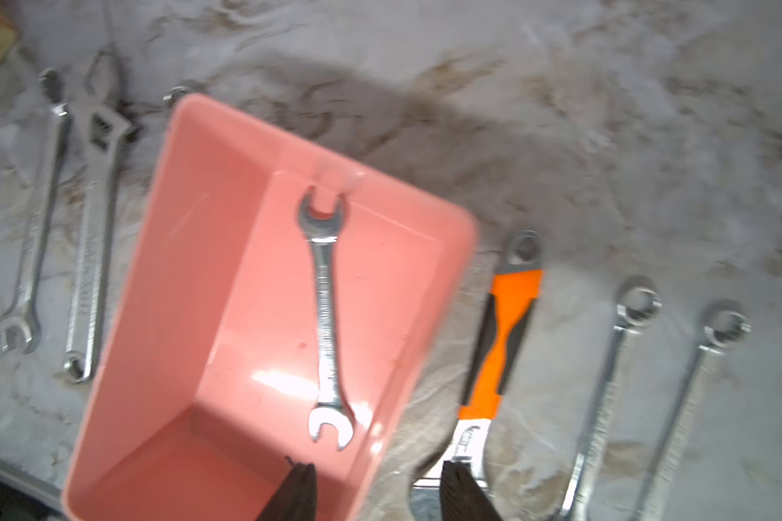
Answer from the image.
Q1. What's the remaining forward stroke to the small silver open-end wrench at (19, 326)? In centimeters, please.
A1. Around 18 centimeters to go.

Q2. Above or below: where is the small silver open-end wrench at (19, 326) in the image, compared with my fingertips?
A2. In the image, the small silver open-end wrench at (19, 326) is above the fingertips.

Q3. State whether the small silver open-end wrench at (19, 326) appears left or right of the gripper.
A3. From what I can see, left.

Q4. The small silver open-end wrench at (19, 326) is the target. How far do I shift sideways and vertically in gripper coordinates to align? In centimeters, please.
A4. Go 32 centimeters left and 7 centimeters down.

